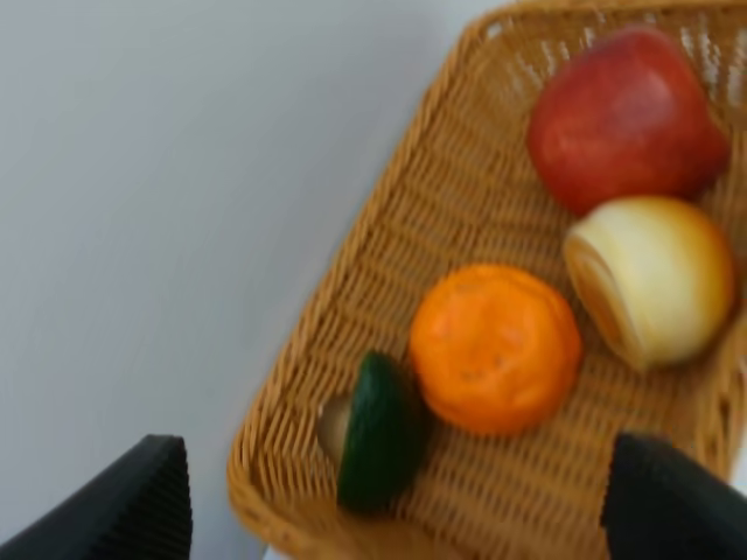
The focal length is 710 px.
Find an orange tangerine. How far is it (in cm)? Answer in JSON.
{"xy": [495, 347], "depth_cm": 28.4}
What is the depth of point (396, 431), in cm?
28.6
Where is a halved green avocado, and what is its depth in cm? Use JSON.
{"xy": [376, 433], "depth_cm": 27.9}
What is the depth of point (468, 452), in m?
0.325
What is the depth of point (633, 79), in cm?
26.6
